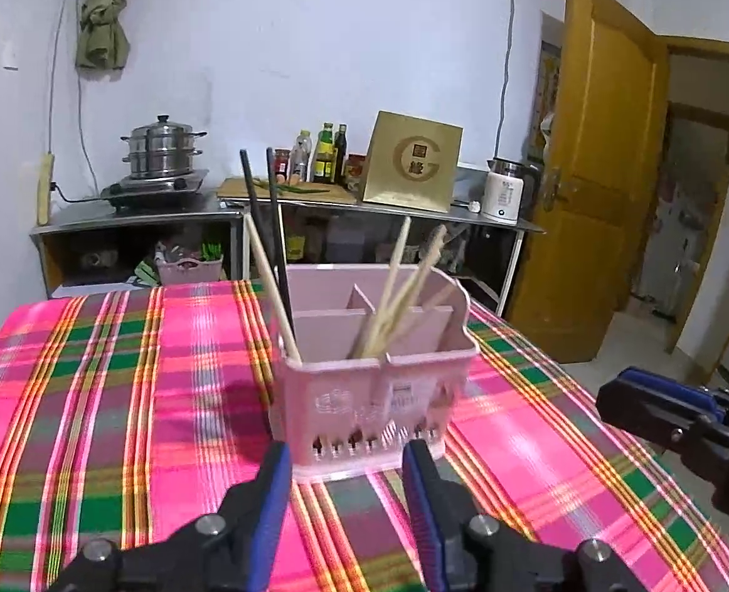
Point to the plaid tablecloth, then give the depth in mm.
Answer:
[99,423], 278 mm

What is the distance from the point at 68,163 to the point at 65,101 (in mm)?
249

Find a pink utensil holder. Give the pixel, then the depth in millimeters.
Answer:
[381, 398], 263 millimeters

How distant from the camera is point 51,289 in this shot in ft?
3.39

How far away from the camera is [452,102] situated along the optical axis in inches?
62.05

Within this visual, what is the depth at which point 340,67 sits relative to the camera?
141.5 cm

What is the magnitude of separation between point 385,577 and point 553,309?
1.75 metres

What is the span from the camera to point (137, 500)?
0.721 feet

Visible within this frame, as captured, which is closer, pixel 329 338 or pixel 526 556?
pixel 526 556

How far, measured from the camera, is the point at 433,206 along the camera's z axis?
129.4cm

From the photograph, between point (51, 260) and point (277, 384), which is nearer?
point (277, 384)

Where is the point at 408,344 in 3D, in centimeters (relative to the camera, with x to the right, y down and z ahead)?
(3.5, 3.9, 30.6)

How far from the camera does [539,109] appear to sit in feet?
5.38

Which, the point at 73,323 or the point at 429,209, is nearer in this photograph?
the point at 73,323

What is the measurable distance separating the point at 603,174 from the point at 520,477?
1.70m

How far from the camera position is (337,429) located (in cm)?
26.4

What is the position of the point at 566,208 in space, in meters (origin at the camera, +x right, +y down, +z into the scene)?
(0.870, -0.404, 1.485)

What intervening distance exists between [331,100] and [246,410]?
1.47 m

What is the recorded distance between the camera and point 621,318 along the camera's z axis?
111.91 inches

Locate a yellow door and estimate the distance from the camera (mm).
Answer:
(594, 234), 1608 mm
